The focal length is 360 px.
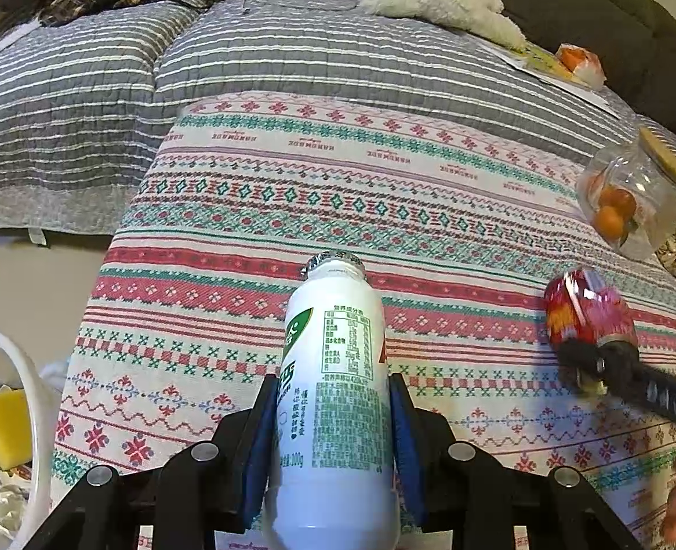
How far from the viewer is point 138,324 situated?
0.631 feet

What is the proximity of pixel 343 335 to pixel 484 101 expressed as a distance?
15.28 inches

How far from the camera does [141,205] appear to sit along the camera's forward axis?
0.811ft

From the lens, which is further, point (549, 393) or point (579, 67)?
point (579, 67)

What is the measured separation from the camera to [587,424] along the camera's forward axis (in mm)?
200

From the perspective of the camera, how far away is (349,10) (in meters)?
0.464

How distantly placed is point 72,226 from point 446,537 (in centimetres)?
66.3

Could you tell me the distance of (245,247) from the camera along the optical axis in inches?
9.25

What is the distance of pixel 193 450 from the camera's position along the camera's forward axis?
75mm

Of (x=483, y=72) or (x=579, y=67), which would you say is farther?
(x=579, y=67)

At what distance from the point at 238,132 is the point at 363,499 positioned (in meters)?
0.308

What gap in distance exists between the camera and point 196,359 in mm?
187

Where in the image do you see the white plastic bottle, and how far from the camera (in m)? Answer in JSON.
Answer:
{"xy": [332, 416], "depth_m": 0.091}

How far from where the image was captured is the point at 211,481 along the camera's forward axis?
6.9 centimetres

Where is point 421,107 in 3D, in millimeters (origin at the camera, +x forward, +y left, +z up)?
(373, -96, 193)

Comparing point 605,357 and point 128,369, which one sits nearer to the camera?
point 605,357

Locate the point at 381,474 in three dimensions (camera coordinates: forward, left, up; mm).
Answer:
(85, -12, -53)

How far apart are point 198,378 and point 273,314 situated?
0.059 meters
